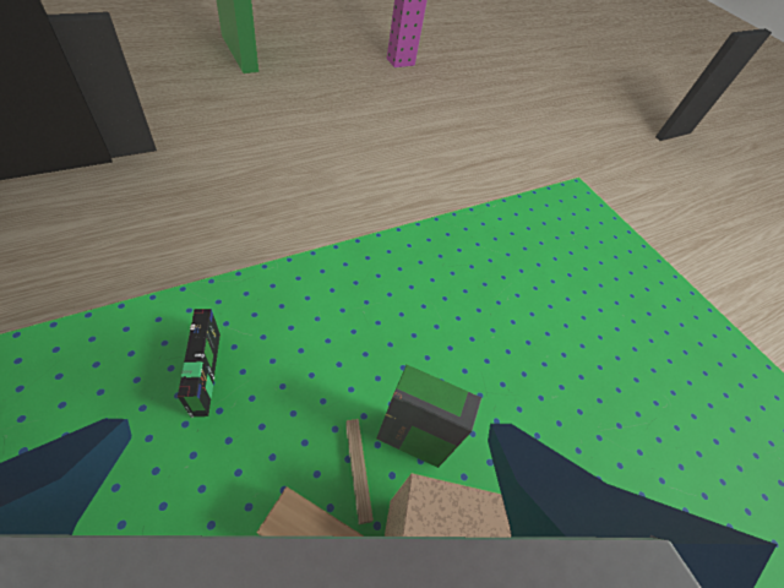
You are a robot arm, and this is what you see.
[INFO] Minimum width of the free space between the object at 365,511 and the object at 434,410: 1.3 cm
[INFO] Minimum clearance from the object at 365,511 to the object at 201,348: 11.0 cm
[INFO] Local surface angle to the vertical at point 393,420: 0°
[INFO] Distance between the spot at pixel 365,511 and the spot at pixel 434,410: 10.1 cm
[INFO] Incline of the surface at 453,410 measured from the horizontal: 0°
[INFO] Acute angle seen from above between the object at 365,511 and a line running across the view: 79°
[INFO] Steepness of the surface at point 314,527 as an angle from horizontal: 0°
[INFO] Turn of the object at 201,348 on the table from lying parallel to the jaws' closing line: 84°
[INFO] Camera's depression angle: 53°
